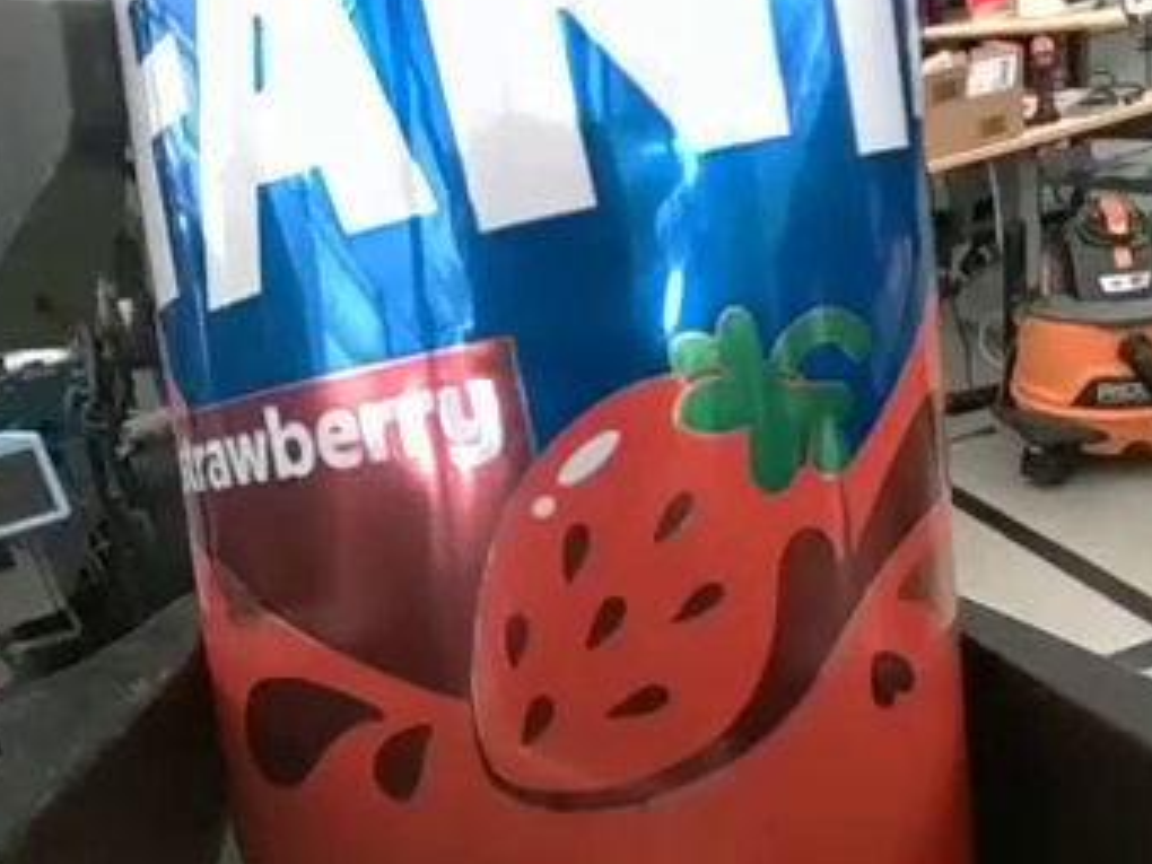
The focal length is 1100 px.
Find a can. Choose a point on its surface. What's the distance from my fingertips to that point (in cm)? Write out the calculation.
Where the fingertips would meet: at (574, 639), depth ≈ 10.9 cm
Can: at (520, 59), depth ≈ 7.2 cm
Ahead = object depth − fingertip depth = 7.2 − 10.9 = -3.7 cm
Right of the fingertips ≈ -0.7 cm
Down from the fingertips ≈ -4.4 cm
Distance = √(ahead² + right² + down²) = √((-3.7)² + (-0.7)² + (-4.4)²) = 5.8 cm
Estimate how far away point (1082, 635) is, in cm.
215.6
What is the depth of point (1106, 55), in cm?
322.3
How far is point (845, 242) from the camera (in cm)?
7.7
